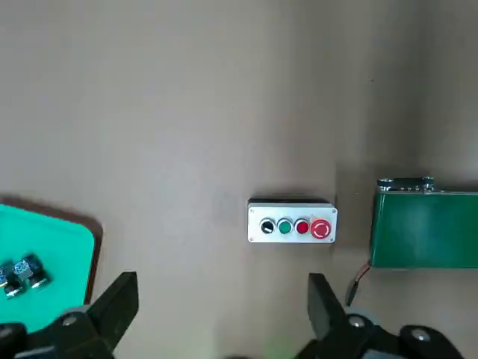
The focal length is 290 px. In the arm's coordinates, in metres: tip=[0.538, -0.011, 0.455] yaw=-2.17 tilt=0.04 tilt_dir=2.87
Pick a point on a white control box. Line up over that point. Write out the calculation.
White control box: at (274, 222)
Going straight down, the gripper lands at: (237, 171)
Error right in the picture ≈ 0.072 m
Error up in the picture ≈ -0.089 m
Picture right, in the arm's axes = (cos(yaw), sin(yaw)) = (cos(-2.17), sin(-2.17)) = (-0.564, -0.826)
Picture up, in the arm's axes = (-sin(yaw), cos(yaw)) = (0.826, -0.564)
Move = error right · picture right + error up · picture up = 0.072 · (-0.564, -0.826) + (-0.089) · (0.826, -0.564) = (-0.114, -0.009) m
New position = tip + move = (0.538, -0.011) + (-0.114, -0.009) = (0.424, -0.020) m
Distance to move = √((-0.114)² + (-0.009)²) = 0.114 m
Lined up before moving (within 0.02 m)? 0.114 ≥ 0.02, so no
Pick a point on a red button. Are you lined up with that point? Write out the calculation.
Red button: at (321, 228)
Going straight down, the gripper lands at: (237, 171)
Error right in the picture ≈ 0.159 m
Error up in the picture ≈ -0.096 m
Picture right, in the arm's axes = (cos(yaw), sin(yaw)) = (cos(-2.17), sin(-2.17)) = (-0.564, -0.826)
Picture up, in the arm's axes = (-sin(yaw), cos(yaw)) = (0.826, -0.564)
Move = error right · picture right + error up · picture up = 0.159 · (-0.564, -0.826) + (-0.096) · (0.826, -0.564) = (-0.169, -0.077) m
New position = tip + move = (0.538, -0.011) + (-0.169, -0.077) = (0.369, -0.088) m
Distance to move = √((-0.169)² + (-0.077)²) = 0.186 m
Lined up (within 0.02 m)? 0.186 ≥ 0.02, so no
